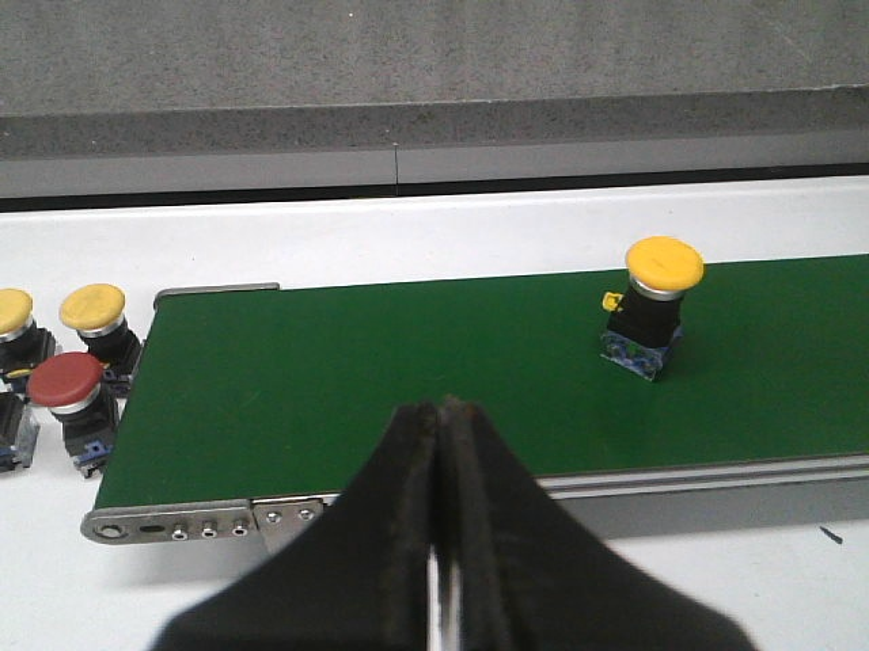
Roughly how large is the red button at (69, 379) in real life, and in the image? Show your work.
True span ≈ 3.7 cm
Opposite edges: (29, 379), (99, 379)
Span in pixels = 99 - 29 = 70 px
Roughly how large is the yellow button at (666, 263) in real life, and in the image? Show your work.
True span ≈ 3.7 cm
Opposite edges: (627, 263), (702, 263)
Span in pixels = 702 - 627 = 75 px
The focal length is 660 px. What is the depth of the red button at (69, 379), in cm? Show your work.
Distance = focal length · true span / span in pixels = 660 · 3.7 / 70 = 34.9 cm
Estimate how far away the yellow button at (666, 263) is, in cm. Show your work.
Distance = focal length · true span / span in pixels = 660 · 3.7 / 75 = 32.6 cm
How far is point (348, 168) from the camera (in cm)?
60.4
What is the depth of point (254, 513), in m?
0.324
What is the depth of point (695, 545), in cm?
37.6
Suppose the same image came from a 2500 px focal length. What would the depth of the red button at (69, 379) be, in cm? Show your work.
Distance = focal length · true span / span in pixels = 2500 · 3.7 / 70 = 132.1 cm
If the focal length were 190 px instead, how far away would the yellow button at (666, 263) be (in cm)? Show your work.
Distance = focal length · true span / span in pixels = 190 · 3.7 / 75 = 9.4 cm
